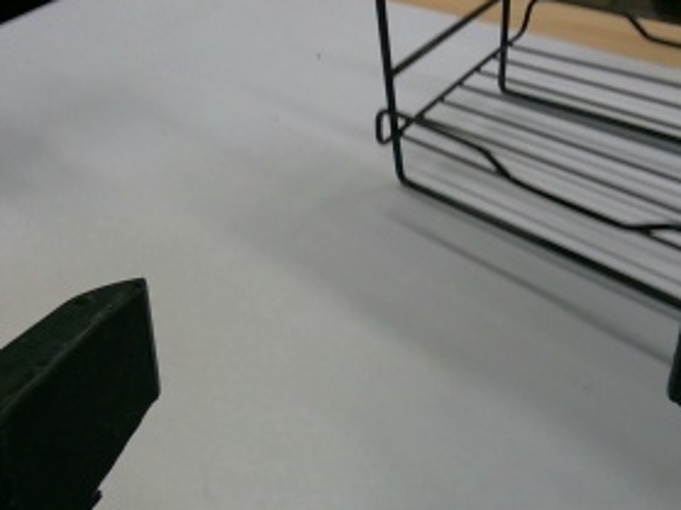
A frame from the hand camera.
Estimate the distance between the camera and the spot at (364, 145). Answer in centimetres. 32.1
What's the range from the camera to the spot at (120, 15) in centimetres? 52.2
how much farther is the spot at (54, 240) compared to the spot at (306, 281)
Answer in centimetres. 5.0
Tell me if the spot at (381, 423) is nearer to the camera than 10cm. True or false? false
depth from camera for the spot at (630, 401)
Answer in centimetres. 19.1
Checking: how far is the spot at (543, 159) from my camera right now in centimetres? 28.8
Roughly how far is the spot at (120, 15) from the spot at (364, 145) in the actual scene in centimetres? 34.6
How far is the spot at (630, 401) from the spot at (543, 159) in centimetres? 14.4
